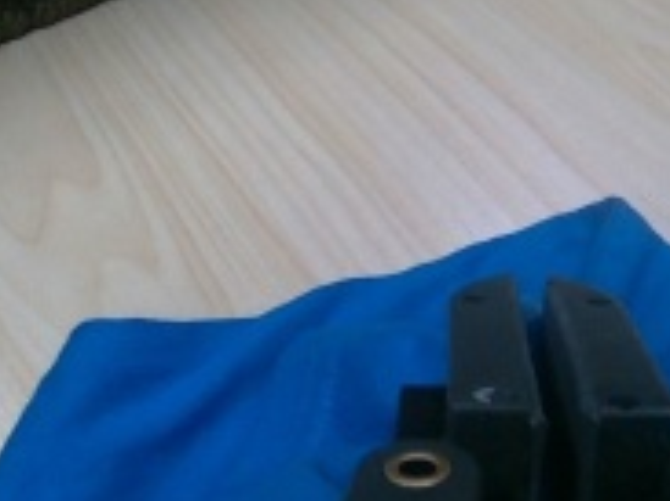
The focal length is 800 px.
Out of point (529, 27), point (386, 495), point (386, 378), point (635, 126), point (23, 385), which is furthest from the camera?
point (529, 27)

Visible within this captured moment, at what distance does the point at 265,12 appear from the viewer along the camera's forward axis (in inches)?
11.00

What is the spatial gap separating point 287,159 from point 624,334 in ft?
0.510

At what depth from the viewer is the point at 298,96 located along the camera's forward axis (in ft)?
0.822

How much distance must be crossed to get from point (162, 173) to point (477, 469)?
18.3 cm

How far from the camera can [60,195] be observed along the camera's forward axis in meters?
0.238

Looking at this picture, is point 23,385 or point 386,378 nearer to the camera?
point 386,378

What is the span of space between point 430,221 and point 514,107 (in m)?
0.050

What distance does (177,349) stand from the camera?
185 mm

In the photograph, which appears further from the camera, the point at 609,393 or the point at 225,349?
the point at 225,349

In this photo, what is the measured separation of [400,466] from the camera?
0.239 feet

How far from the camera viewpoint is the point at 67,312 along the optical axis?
0.211 meters

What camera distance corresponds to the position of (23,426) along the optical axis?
17.3 cm

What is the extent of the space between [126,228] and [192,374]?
6.1cm

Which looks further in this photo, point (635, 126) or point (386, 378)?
point (635, 126)

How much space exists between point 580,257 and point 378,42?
109 mm

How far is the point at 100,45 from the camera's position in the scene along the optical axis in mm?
280

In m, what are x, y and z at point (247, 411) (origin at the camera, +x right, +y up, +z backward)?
(-0.019, -0.036, -0.179)

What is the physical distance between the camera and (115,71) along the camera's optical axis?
270mm

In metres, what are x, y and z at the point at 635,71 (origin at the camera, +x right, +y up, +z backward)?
(0.093, 0.056, -0.238)

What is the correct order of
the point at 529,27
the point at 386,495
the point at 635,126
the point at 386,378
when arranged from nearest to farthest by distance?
the point at 386,495, the point at 386,378, the point at 635,126, the point at 529,27

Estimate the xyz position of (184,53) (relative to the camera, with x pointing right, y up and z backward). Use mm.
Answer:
(-47, 64, -271)

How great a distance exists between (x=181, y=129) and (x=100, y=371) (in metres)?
0.094
